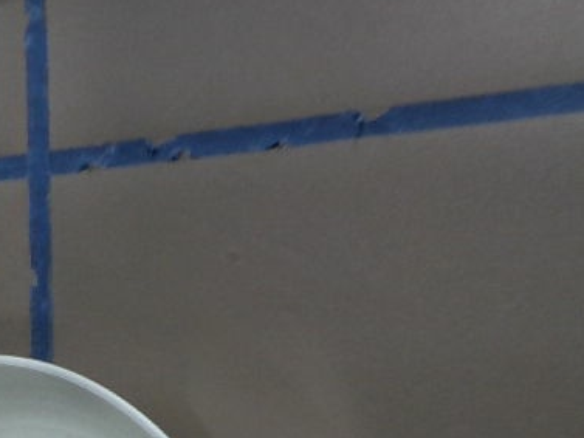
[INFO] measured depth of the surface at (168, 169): 27cm.
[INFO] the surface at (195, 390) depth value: 25cm.
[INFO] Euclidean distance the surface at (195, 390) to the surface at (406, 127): 12cm.
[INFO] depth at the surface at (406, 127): 25cm.
